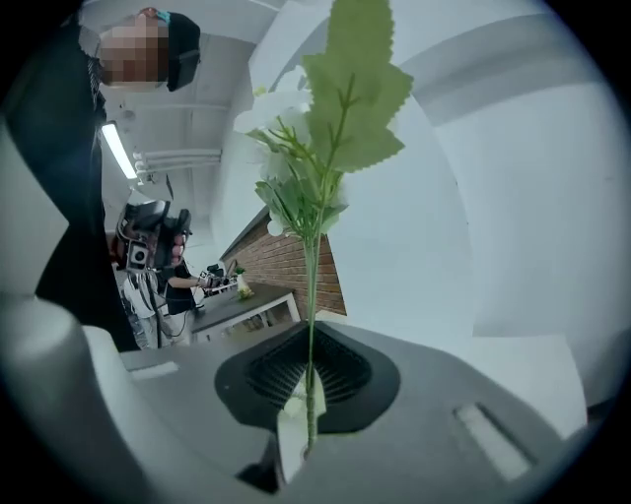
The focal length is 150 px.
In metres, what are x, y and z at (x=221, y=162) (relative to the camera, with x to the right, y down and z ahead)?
(-1.278, -1.196, 1.650)

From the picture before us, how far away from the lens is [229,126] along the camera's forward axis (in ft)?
4.115

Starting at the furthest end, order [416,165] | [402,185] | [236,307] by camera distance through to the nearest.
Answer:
[236,307], [402,185], [416,165]

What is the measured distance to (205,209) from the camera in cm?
348.3

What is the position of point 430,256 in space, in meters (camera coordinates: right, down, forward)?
(0.255, 0.013, 0.282)

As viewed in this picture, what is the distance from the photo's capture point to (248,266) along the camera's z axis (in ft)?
6.611

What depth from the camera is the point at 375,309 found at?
17.35 inches

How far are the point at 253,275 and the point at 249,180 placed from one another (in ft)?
4.280

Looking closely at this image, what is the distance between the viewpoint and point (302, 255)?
1000 mm

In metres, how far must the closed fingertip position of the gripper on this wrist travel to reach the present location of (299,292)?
1.084

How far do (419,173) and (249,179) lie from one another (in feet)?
3.707

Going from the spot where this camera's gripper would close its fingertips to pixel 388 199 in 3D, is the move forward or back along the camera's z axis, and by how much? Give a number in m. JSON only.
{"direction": "forward", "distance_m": 0.218}

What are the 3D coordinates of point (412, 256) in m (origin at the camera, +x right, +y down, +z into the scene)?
(0.229, 0.014, 0.315)

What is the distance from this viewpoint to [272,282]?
1484 mm

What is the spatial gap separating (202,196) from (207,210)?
0.730 metres

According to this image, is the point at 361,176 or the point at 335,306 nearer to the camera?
the point at 361,176

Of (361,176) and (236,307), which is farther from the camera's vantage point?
(236,307)

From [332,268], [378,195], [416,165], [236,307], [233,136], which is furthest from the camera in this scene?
[233,136]

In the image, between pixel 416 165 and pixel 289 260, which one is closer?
pixel 416 165

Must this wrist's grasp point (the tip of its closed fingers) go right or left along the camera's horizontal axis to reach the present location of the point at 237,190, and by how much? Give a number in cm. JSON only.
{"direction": "left", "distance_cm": 76.4}

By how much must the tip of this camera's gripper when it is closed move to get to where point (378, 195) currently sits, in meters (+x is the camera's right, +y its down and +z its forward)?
(0.164, -0.192, 0.237)

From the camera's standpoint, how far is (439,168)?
0.728ft

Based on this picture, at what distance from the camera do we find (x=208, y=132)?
56.59 inches

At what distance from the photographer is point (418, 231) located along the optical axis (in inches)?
11.45

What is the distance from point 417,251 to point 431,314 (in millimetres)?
171

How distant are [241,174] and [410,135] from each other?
4.372 ft

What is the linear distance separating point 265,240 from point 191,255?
12.687ft
